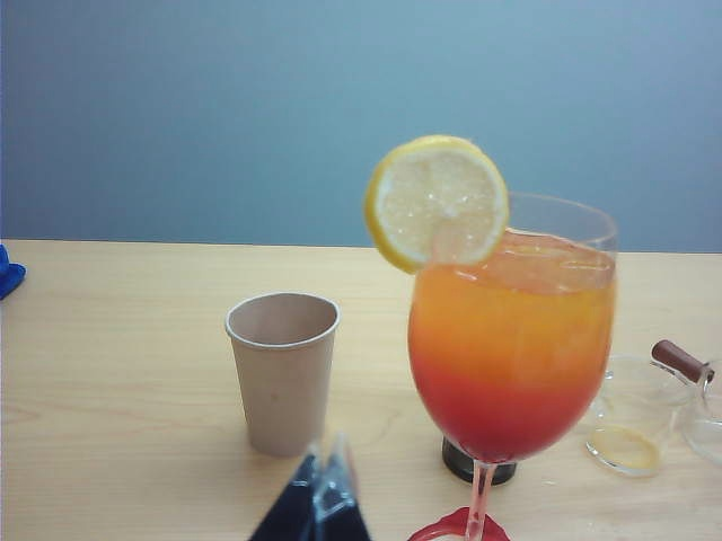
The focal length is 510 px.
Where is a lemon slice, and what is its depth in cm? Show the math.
Position in the image: (434, 185)
Endpoints: (365, 212), (505, 190)
Apparent span = √((505 - 365)² + (212 - 190)²) = 142 px
True span ≈ 5.2 cm
Distance = focal length · true span / apparent span = 510 · 5.2 / 142 = 18.7 cm
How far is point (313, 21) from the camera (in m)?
0.625
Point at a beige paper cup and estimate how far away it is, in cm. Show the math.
Position in the image: (282, 331)
Endpoints: (263, 452), (286, 292)
Apparent span = √((286 - 263)² + (452 - 292)²) = 162 px
True span ≈ 11.1 cm
Distance = focal length · true span / apparent span = 510 · 11.1 / 162 = 34.9 cm
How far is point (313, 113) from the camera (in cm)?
66.7
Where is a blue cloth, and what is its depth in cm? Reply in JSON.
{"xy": [11, 271], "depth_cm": 56.9}
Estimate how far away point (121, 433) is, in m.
0.365
